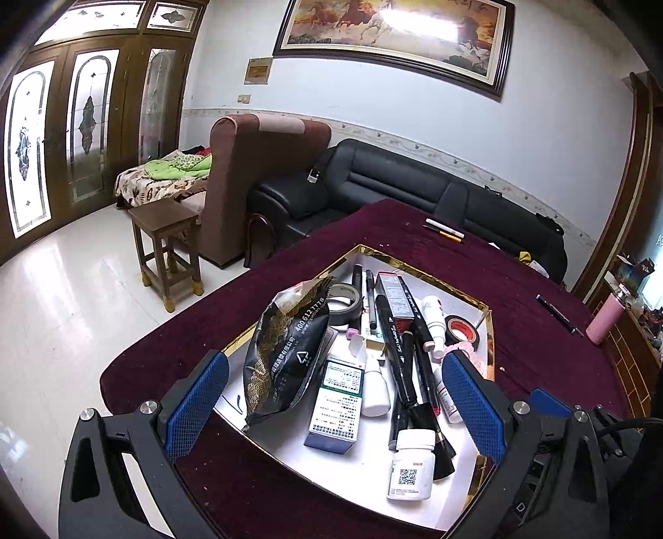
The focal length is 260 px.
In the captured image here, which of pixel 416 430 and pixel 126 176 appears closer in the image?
pixel 416 430

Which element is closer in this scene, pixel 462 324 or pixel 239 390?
pixel 239 390

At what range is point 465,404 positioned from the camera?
0.263ft

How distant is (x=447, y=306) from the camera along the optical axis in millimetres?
343

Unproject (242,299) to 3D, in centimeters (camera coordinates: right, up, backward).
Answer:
(-9.9, -2.0, -27.3)

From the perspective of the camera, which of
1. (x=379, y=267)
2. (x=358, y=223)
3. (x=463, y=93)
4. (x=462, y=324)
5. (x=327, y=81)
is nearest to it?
(x=462, y=324)

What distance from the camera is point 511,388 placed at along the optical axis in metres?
0.24

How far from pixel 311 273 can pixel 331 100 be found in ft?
5.95

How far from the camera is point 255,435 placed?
0.535ft

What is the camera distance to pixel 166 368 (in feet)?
0.60

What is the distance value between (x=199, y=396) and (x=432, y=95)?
1.89 m

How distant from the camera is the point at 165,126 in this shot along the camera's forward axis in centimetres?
190.9

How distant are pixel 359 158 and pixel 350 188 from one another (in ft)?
0.71

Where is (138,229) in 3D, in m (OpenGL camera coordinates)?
(-0.944, 0.255, -0.968)

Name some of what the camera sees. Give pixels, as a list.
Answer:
- gold-rimmed box (482, 309)

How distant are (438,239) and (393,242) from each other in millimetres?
178

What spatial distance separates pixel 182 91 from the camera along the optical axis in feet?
5.95

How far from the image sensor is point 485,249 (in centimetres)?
64.2
